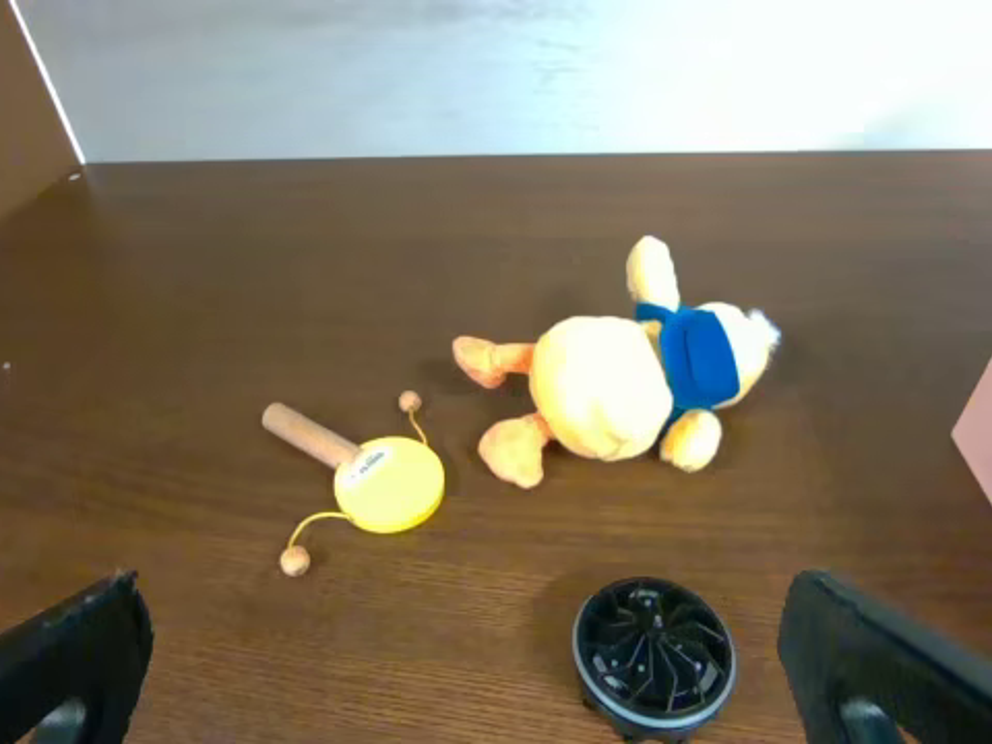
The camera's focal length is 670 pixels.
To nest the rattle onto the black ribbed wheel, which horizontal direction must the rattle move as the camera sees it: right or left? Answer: Right.
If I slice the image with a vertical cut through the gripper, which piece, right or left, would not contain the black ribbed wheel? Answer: Left.
